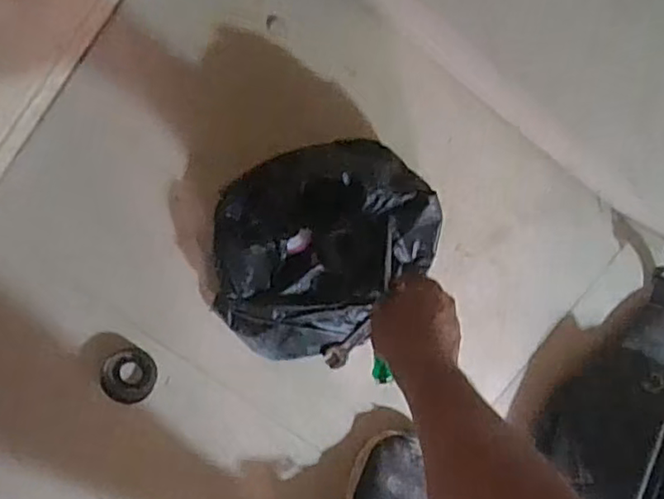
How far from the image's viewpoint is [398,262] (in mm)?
673

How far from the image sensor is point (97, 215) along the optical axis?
0.664 meters

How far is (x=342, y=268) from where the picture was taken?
2.176ft

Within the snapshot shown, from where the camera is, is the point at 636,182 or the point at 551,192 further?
the point at 551,192

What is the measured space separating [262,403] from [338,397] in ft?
0.290

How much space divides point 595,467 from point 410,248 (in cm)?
30.7

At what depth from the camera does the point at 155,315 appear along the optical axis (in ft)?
2.257

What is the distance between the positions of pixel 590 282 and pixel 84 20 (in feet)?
1.986

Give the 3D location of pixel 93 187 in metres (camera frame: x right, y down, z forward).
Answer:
(-0.256, -0.066, 0.658)

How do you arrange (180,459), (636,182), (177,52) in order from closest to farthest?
1. (636,182)
2. (177,52)
3. (180,459)

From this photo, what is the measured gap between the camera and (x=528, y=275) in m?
0.708

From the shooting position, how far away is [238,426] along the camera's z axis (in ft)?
2.342

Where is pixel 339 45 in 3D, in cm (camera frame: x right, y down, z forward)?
(0.7, -21.6, 65.2)

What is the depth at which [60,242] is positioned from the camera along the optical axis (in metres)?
0.659

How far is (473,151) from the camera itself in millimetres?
673

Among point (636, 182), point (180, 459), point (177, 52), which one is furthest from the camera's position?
point (180, 459)

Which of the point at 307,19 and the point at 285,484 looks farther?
the point at 285,484

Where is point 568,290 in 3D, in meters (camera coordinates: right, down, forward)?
(0.272, 0.047, 0.712)

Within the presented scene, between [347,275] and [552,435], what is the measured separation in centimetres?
29.4

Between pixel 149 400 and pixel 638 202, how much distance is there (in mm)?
549

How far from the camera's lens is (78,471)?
699 mm

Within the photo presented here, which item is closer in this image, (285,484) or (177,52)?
(177,52)

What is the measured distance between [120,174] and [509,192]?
42.6 cm
